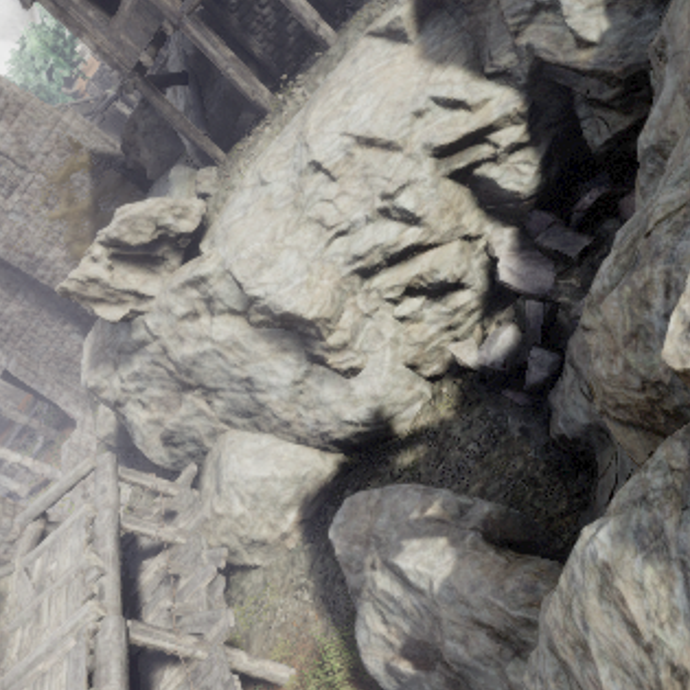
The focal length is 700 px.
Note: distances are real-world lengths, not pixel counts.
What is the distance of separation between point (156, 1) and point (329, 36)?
4.19 metres

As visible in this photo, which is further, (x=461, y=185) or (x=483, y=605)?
(x=461, y=185)

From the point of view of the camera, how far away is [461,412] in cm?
1517

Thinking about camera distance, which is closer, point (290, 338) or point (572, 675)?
point (572, 675)

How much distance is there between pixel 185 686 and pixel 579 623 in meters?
11.9

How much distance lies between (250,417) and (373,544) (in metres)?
7.38

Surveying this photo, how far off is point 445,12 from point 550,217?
5126mm

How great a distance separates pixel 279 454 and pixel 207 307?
4.01 metres

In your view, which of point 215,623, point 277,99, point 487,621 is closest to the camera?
point 487,621

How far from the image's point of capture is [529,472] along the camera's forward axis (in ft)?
42.3

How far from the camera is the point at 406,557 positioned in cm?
1024

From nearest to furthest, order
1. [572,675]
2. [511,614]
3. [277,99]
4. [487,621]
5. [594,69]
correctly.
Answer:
[572,675]
[511,614]
[487,621]
[594,69]
[277,99]

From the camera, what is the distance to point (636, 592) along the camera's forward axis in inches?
158

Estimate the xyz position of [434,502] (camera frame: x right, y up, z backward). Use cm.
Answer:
(139, -243, -1053)

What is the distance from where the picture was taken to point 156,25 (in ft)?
59.4

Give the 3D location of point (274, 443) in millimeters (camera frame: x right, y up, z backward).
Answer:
(-1753, -2548, -17734)

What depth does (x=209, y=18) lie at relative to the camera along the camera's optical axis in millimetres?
23142

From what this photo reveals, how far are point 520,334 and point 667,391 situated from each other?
325 inches

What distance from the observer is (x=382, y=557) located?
11.0 meters

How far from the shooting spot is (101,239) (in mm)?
17401

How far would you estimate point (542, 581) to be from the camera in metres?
8.38

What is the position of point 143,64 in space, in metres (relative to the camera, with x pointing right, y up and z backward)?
(-5.03, 6.99, -18.29)

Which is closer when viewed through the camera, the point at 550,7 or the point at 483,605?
the point at 483,605
